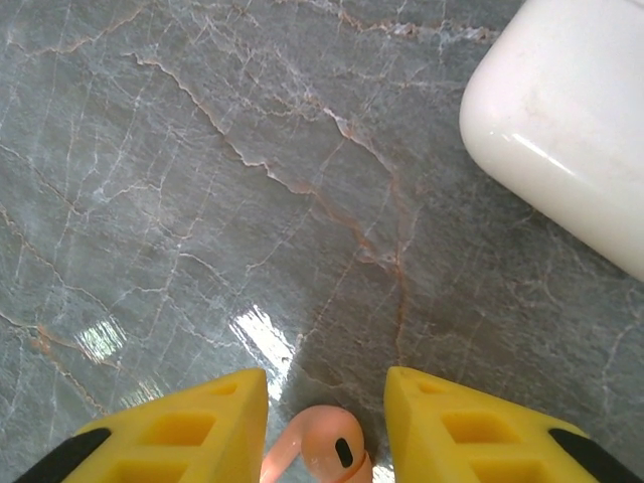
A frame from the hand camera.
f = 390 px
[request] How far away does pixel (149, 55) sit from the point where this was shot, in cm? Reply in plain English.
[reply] Looking through the camera, pixel (149, 55) is about 12 centimetres away.
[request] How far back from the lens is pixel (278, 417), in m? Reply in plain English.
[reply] Seen from the camera, pixel (278, 417) lies at a depth of 0.10 metres.
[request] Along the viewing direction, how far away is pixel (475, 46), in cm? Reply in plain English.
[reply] The range from the camera to pixel (475, 46) is 9 centimetres.
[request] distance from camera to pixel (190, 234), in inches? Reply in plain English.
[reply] The estimated depth of pixel (190, 234) from the camera is 4 inches.
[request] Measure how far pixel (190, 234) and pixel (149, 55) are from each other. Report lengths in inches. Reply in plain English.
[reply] Going straight from pixel (190, 234) to pixel (149, 55) covers 2 inches.
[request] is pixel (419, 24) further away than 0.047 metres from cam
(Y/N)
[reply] Y.
